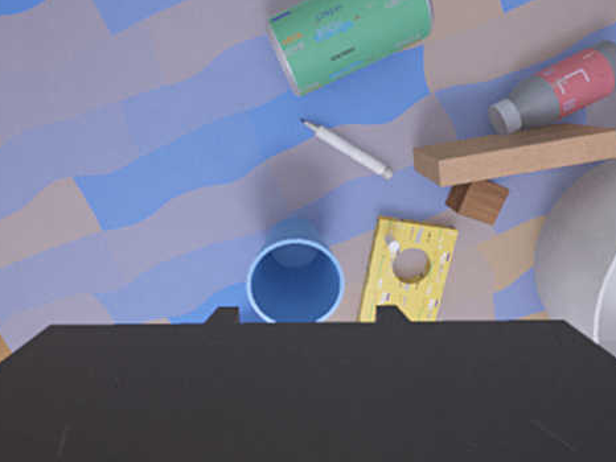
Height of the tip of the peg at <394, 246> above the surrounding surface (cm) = 2.2
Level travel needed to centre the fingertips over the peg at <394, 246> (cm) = 10.9
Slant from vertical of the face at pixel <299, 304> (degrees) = 7
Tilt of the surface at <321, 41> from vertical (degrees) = 86
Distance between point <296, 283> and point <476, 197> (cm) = 18.2
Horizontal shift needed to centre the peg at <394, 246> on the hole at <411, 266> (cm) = 3.8
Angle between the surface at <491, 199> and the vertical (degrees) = 90
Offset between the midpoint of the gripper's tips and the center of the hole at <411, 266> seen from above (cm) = 14.6
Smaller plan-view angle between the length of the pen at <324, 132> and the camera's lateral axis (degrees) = 31
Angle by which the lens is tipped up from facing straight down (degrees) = 18
